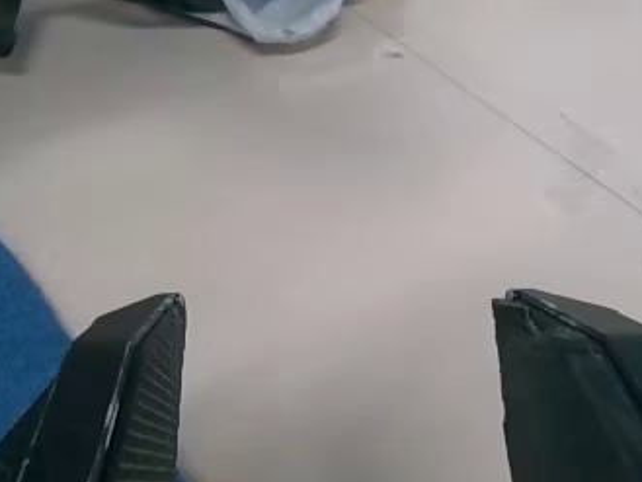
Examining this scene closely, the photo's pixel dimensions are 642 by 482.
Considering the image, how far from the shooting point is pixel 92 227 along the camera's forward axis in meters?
0.223

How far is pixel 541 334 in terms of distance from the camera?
0.085m

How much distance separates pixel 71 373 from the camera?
74 mm

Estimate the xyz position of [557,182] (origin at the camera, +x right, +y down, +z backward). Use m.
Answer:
(0.090, -0.022, -0.302)

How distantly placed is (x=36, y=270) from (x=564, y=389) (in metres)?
0.165

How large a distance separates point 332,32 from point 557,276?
152mm

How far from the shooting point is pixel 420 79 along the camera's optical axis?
33.2 centimetres

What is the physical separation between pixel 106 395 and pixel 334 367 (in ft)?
0.450

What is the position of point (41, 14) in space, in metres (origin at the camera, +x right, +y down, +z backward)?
(-0.110, -0.090, -0.297)

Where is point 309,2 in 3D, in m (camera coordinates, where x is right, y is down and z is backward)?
(-0.005, -0.103, -0.334)

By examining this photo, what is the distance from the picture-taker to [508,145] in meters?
0.312

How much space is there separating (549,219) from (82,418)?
0.240 metres

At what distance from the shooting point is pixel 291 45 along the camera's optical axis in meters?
0.327

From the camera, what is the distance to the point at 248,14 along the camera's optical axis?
0.316 meters

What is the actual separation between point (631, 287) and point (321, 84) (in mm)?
139

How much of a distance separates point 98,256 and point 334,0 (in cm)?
17.9

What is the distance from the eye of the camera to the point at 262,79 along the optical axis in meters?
0.303

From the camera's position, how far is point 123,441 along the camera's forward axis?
0.067m
